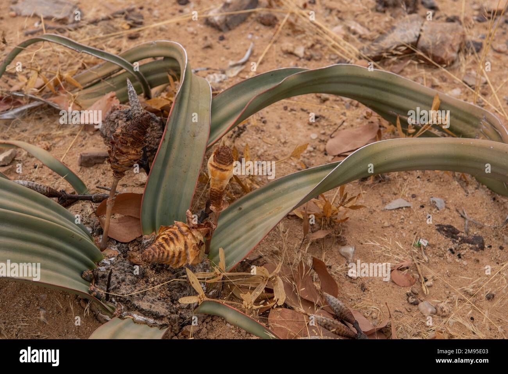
camera proximity the woody stem at (108,213) vs the fallen leaf at (351,139): The woody stem.
farther item, the long strap-shaped leaf at (177,151) vs the rock at (396,38): The rock.
longest side of the cone on short stalk at (125,151): 12.9 cm.
the cone on short stalk at (125,151) camera depth: 52.1 cm.
the woody stem at (108,213) len: 5.9 cm.
